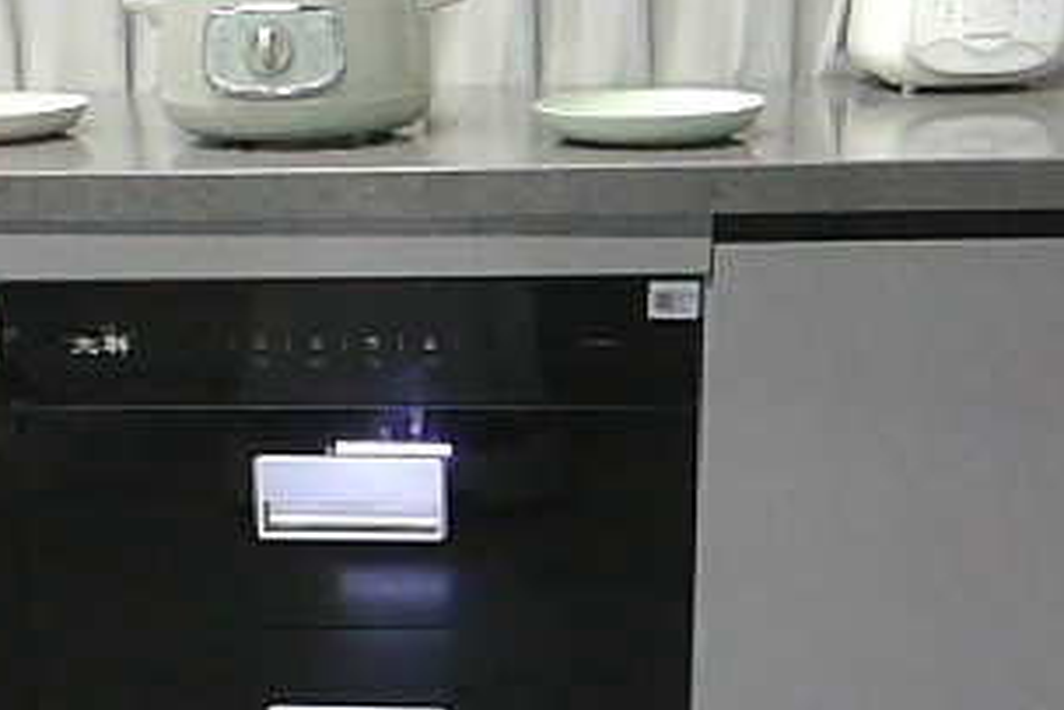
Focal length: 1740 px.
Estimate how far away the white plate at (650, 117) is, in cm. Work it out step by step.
Real span ~ 17.6 cm
Endpoints: (540, 117), (757, 117)
Apparent span = 757 - 540 = 217 px
Depth = focal length * real span / apparent span = 1740 * 17.6 / 217 = 141.1 cm
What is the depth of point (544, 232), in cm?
137.7
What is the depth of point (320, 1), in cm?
142.2
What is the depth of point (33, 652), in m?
1.555
